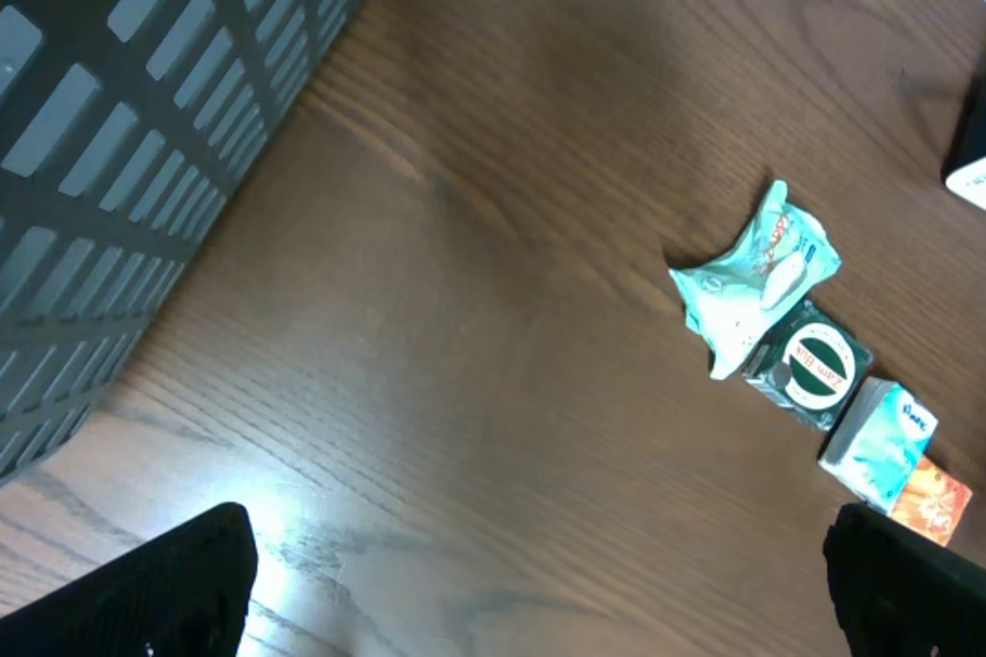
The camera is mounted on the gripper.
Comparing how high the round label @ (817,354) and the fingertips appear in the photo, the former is higher.
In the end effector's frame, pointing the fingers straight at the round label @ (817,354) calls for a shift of 182mm to the right and 110mm down.
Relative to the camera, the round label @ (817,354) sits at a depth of 382mm.
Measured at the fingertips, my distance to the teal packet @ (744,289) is 302mm.
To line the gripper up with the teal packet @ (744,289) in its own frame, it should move 127mm to the right and 65mm down.
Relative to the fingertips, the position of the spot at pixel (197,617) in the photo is lower.
